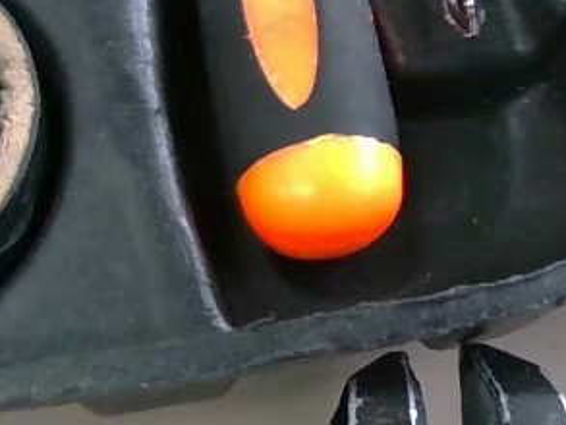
Point <489, 41> is how far from the camera?
[A] 11.1 cm
[B] 18.6 cm
[C] 6.6 cm
[D] 3.9 cm
-> A
The screwdriver handle at <296, 56> is how far from the camera?
[A] 4.3 cm
[B] 2.8 cm
[C] 10.2 cm
[D] 6.6 cm
-> C
Point <503, 304> is how far from the camera?
[A] 8.2 cm
[B] 15.7 cm
-> A
Point <263, 242> is how far from the camera?
[A] 42.3 cm
[B] 16.5 cm
[C] 10.3 cm
[D] 26.4 cm
-> C
Point <308, 269> is how far from the camera?
[A] 15.1 cm
[B] 10.2 cm
-> B
Point <203, 254> is how far from the camera?
[A] 19.0 cm
[B] 39.6 cm
[C] 9.2 cm
-> C
What's the depth to point <28, 49>?
[A] 10.1 cm
[B] 6.4 cm
-> A
distance from camera to point <89, 228>?
[A] 9.2 cm
[B] 5.6 cm
[C] 14.9 cm
-> A
